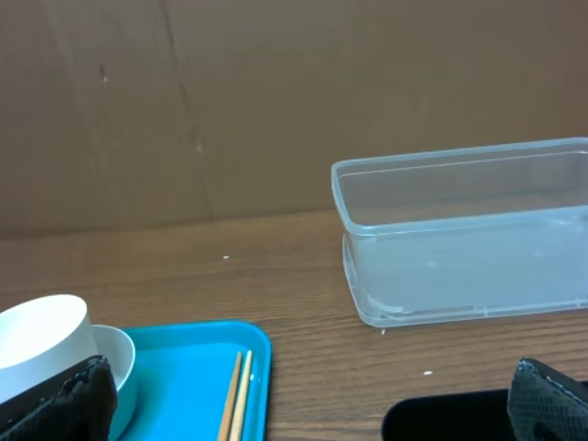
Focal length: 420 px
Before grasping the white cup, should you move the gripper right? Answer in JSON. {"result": false}
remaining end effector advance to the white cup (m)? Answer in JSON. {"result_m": 0.114}
